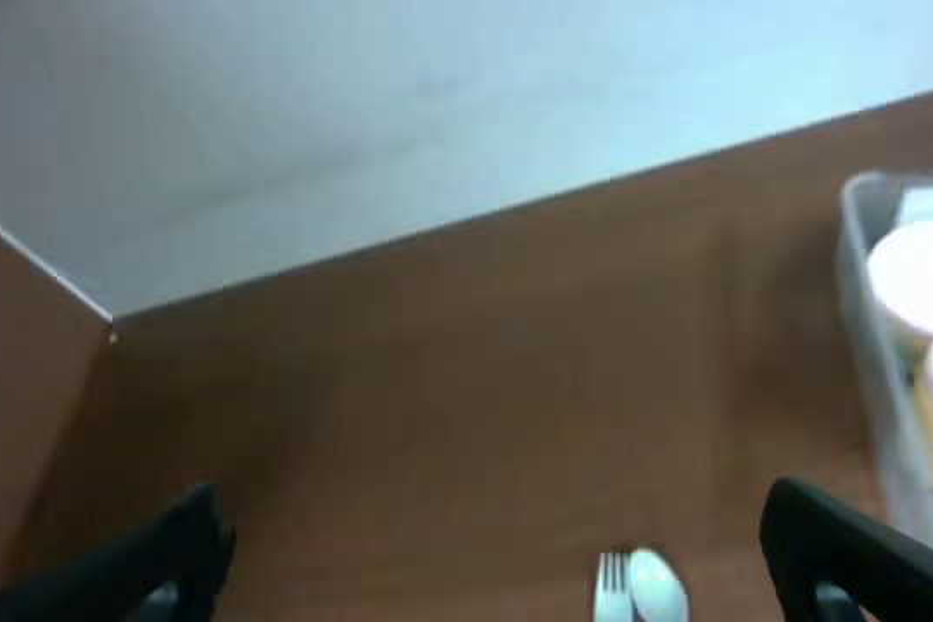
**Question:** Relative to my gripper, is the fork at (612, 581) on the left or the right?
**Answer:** right

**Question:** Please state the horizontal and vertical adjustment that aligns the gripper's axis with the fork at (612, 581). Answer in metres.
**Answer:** right by 0.079, then down by 0.274

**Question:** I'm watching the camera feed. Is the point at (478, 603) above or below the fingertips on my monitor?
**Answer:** below

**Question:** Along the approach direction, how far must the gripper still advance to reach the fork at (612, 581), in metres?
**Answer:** 0.202

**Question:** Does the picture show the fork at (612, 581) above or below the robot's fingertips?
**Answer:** below

